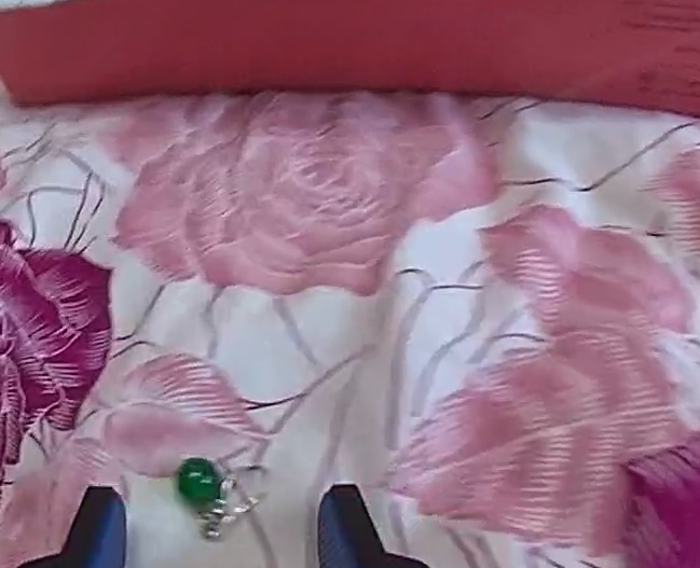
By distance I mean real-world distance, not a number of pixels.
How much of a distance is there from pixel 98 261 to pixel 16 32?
9.3 cm

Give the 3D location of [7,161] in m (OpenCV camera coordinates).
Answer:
(-0.114, -0.044, 0.200)

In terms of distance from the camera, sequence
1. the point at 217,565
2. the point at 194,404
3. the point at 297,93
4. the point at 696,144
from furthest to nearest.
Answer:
the point at 297,93 > the point at 696,144 > the point at 194,404 > the point at 217,565

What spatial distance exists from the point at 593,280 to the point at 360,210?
0.06m

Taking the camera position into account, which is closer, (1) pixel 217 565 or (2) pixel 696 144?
(1) pixel 217 565

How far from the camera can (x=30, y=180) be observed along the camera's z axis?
191mm

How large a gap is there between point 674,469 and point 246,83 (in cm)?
16.1

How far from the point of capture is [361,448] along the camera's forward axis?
0.13 m

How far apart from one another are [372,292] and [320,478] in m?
0.04

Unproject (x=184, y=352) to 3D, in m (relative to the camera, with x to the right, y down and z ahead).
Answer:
(-0.038, 0.016, 0.148)

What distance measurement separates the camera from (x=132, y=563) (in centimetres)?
12.0

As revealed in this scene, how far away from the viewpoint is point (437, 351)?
0.14 m

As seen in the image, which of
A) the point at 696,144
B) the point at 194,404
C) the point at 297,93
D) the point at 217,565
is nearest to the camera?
the point at 217,565

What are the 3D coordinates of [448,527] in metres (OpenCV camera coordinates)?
(0.019, 0.044, 0.116)

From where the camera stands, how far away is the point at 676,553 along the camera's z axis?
0.10 m

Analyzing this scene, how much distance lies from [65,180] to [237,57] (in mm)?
65

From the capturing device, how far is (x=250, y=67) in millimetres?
193

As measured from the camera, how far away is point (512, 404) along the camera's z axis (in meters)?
0.13

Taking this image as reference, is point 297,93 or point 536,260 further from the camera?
point 297,93

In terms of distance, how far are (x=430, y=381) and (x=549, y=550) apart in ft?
0.14

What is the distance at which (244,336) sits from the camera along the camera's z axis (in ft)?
0.49

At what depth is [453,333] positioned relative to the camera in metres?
0.14

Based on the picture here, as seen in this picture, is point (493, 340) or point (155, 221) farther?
point (155, 221)
